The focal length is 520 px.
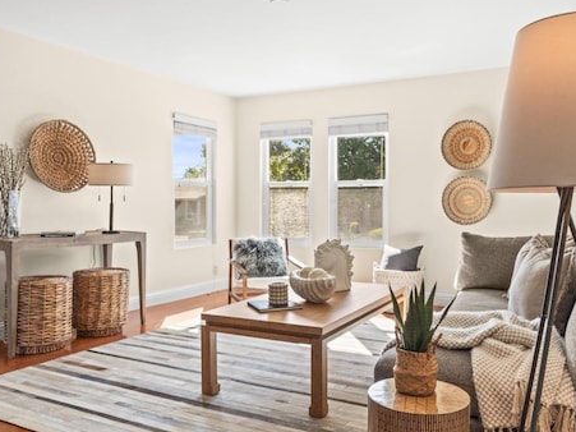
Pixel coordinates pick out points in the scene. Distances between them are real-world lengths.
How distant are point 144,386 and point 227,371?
1.65 ft

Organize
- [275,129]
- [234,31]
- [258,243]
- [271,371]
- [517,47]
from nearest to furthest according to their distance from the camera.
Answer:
[517,47], [271,371], [234,31], [258,243], [275,129]

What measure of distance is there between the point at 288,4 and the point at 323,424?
2571 millimetres

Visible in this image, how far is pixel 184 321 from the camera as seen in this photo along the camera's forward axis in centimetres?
462

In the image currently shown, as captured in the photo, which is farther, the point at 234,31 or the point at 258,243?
the point at 258,243

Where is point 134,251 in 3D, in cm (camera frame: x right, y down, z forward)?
(-149, 34, 512)

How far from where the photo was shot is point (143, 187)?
527cm

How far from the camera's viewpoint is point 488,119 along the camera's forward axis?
496cm

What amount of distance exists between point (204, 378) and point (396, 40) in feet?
9.63

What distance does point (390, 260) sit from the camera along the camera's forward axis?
5.16 meters

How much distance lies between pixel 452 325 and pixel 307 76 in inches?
139

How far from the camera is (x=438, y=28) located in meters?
3.82

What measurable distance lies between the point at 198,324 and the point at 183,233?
4.99 feet

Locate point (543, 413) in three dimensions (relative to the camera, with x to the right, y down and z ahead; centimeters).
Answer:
(86, 66, 169)

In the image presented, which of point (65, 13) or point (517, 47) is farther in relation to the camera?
point (65, 13)

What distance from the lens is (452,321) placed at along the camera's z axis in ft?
8.05

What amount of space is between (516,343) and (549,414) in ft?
1.31

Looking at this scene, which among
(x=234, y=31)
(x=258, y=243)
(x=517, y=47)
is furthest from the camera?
(x=258, y=243)

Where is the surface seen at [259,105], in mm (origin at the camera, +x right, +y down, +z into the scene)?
(-338, -1351, 6326)

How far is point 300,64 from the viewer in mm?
4862

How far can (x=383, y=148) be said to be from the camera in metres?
5.63

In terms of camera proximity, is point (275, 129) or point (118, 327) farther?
point (275, 129)

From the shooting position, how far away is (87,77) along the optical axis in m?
4.66
